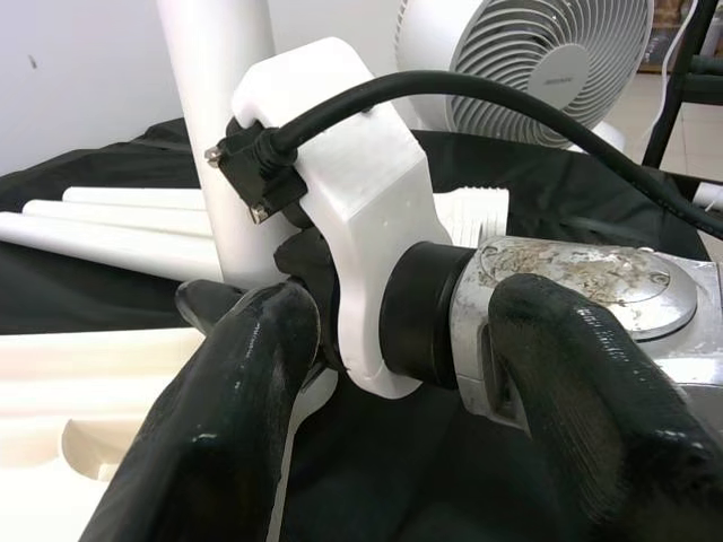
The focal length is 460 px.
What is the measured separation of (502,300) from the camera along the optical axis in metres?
0.10

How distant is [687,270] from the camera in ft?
0.40

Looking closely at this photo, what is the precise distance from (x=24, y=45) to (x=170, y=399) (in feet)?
1.70

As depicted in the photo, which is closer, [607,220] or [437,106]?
[607,220]

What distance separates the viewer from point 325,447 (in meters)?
0.20

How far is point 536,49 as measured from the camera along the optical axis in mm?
431

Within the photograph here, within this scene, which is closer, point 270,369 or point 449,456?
point 270,369

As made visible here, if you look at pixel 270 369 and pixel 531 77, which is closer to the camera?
pixel 270 369

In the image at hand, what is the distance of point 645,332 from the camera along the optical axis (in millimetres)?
108

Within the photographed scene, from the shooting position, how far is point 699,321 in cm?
11.4

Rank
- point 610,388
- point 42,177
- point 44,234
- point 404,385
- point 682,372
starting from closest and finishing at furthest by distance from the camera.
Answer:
point 610,388 → point 682,372 → point 404,385 → point 44,234 → point 42,177

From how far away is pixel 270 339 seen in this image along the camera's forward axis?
7.4 centimetres

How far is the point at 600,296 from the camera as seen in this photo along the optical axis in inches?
4.50

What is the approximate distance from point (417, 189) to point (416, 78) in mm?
37

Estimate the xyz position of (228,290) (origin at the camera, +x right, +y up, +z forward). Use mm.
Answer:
(-51, -8, 173)

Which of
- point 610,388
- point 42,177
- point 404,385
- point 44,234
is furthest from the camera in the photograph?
point 42,177

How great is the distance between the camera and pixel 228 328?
7.3 cm

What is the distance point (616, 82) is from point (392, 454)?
1.550 ft

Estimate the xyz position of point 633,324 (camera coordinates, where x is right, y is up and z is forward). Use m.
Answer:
(0.064, -0.013, 0.108)

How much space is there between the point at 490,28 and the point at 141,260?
36.0cm

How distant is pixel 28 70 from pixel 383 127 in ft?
1.54

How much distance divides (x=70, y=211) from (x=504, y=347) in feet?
0.93

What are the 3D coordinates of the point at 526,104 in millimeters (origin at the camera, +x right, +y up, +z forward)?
(47, 48, 132)
